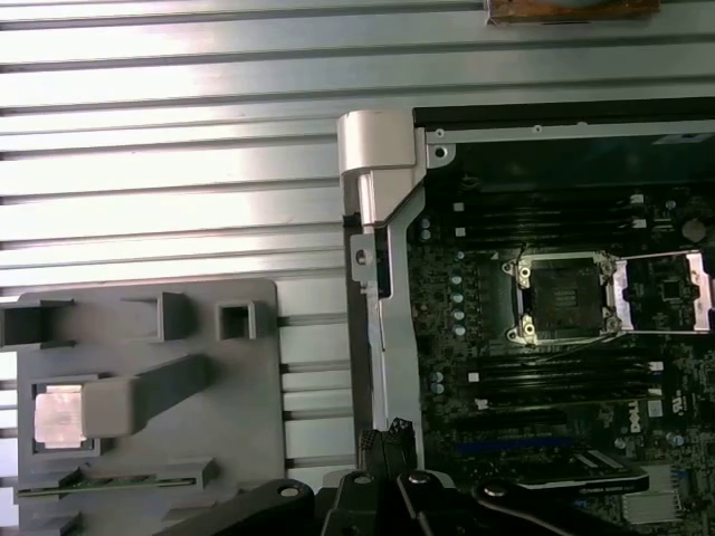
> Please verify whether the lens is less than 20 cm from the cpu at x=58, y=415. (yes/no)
No
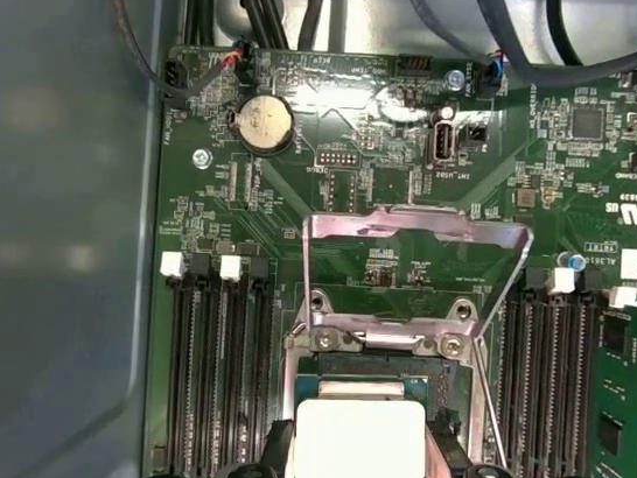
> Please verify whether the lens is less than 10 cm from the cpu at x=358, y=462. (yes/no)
No
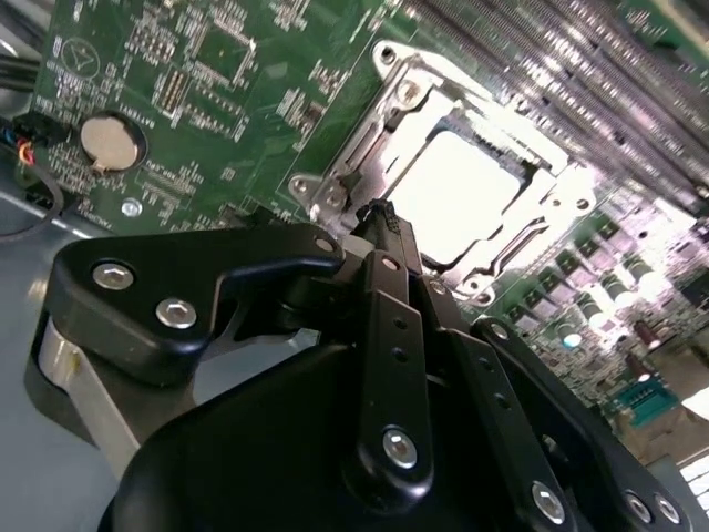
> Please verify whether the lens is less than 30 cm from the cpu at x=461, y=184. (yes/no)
Yes
